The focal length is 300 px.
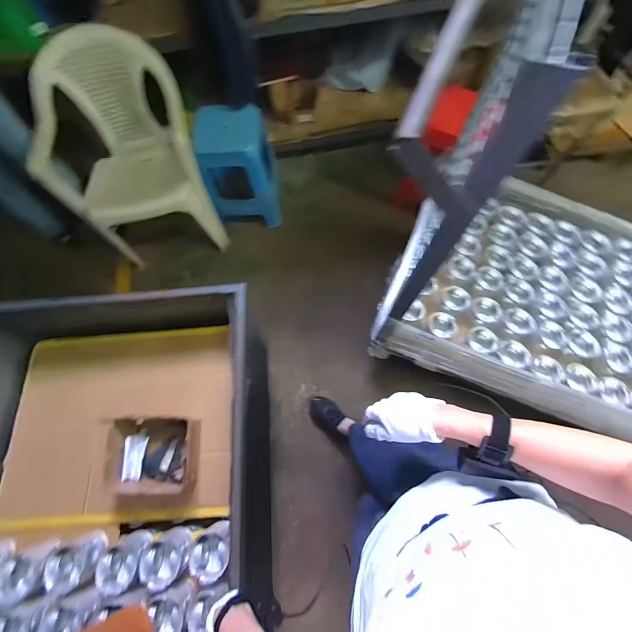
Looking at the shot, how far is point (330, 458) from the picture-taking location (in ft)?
4.104

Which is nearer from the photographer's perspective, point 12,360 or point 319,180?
point 12,360

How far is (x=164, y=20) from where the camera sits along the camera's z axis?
1234mm

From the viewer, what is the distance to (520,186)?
1.158 meters

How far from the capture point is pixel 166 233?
1753 millimetres

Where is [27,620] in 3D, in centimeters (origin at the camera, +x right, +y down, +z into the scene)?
(-62.2, 65.7, 64.6)

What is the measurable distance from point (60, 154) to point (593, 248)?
205.2 centimetres

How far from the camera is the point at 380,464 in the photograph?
0.863 meters

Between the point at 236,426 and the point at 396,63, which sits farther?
the point at 396,63

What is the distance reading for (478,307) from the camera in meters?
1.068

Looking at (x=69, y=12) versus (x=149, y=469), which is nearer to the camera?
(x=149, y=469)

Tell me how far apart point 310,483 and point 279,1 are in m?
1.880

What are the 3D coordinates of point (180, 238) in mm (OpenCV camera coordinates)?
(-833, -477, 1836)

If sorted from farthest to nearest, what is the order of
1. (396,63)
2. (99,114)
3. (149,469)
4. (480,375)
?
(396,63) > (99,114) > (480,375) > (149,469)

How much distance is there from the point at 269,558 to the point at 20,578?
583 millimetres

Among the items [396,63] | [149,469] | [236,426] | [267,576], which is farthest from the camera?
[396,63]

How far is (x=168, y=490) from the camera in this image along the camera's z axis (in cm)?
68.9

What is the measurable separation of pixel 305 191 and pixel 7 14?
46.10 inches

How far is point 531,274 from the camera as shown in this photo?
3.506ft

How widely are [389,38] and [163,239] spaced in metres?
1.516

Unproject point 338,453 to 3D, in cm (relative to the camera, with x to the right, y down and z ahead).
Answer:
(9.5, 57.4, 125.0)

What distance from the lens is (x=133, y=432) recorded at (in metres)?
0.789

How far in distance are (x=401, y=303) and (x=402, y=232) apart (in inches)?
26.70
